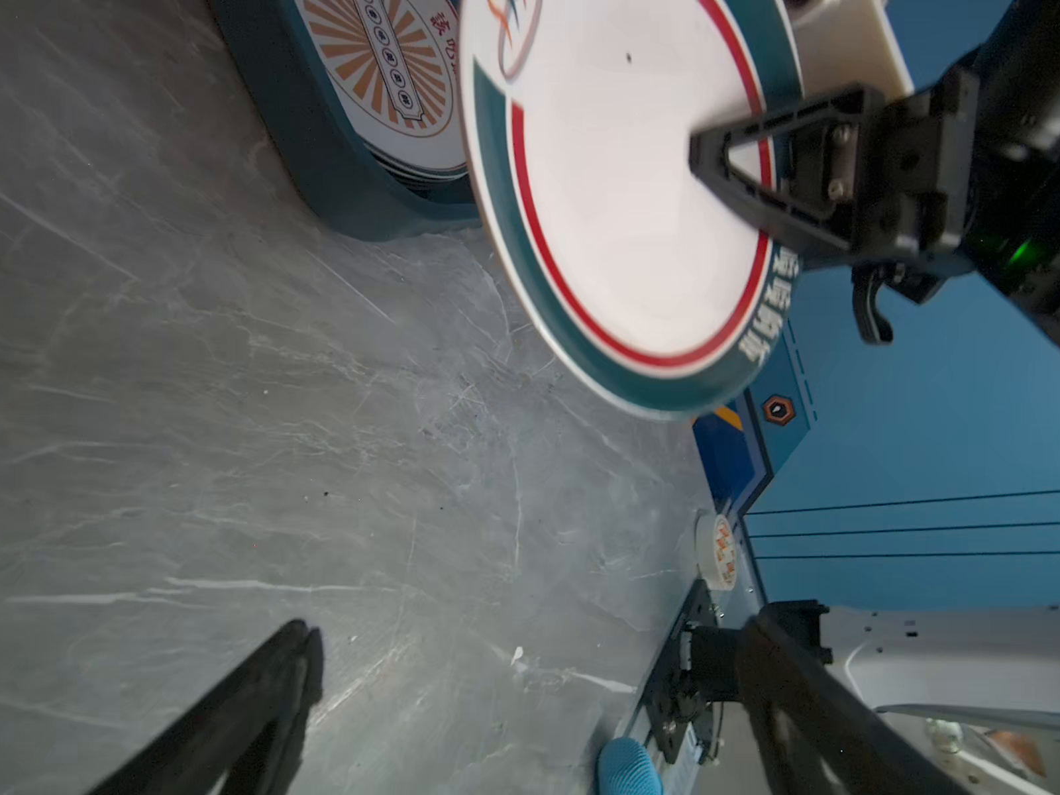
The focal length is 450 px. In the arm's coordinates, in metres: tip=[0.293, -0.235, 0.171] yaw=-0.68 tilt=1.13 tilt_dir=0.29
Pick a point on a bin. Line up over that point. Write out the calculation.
Bin: at (320, 179)
Where the gripper would land: (233, 616)
Offset right in the image ~ -0.012 m (measured parallel to the ground, though from here the point appears right of the landing spot)
Offset up in the image ~ 0.191 m
Image right, in the arm's axes = (cos(yaw), sin(yaw)) = (cos(-0.68), sin(-0.68)) = (0.778, -0.629)
Image up, in the arm's axes = (-sin(yaw), cos(yaw)) = (0.629, 0.778)
Move = offset right * image right + offset up * image up = -0.012 * (0.778, -0.629) + 0.191 * (0.629, 0.778) = (0.111, 0.156) m
New position = tip + move = (0.293, -0.235) + (0.111, 0.156) = (0.404, -0.079) m
Length of the move = sqrt(0.111**2 + 0.156**2) = 0.191 m
Lined up before moving (within 0.02 m)? 0.191 >= 0.02, so no
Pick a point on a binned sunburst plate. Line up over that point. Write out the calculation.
Binned sunburst plate: at (390, 75)
Where the gripper would land: (233, 616)
Offset right in the image ~ 0.017 m
Offset up in the image ~ 0.295 m
Image right, in the arm's axes = (cos(yaw), sin(yaw)) = (cos(-0.68), sin(-0.68)) = (0.778, -0.629)
Image up, in the arm's axes = (-sin(yaw), cos(yaw)) = (0.629, 0.778)
Move = offset right * image right + offset up * image up = 0.017 * (0.778, -0.629) + 0.295 * (0.629, 0.778) = (0.199, 0.219) m
New position = tip + move = (0.293, -0.235) + (0.199, 0.219) = (0.492, -0.016) m
Length of the move = sqrt(0.199**2 + 0.219**2) = 0.296 m
Lined up before moving (within 0.02 m)? 0.296 >= 0.02, so no
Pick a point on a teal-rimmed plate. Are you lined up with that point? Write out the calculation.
Teal-rimmed plate: at (617, 206)
Where the gripper would land: (233, 616)
Offset right in the image ~ 0.039 m
Offset up in the image ~ 0.129 m
Image right, in the arm's axes = (cos(yaw), sin(yaw)) = (cos(-0.68), sin(-0.68)) = (0.778, -0.629)
Image up, in the arm's axes = (-sin(yaw), cos(yaw)) = (0.629, 0.778)
Move = offset right * image right + offset up * image up = 0.039 * (0.778, -0.629) + 0.129 * (0.629, 0.778) = (0.111, 0.076) m
New position = tip + move = (0.293, -0.235) + (0.111, 0.076) = (0.404, -0.159) m
Length of the move = sqrt(0.111**2 + 0.076**2) = 0.135 m
Lined up (within 0.02 m)? 0.135 >= 0.02, so no
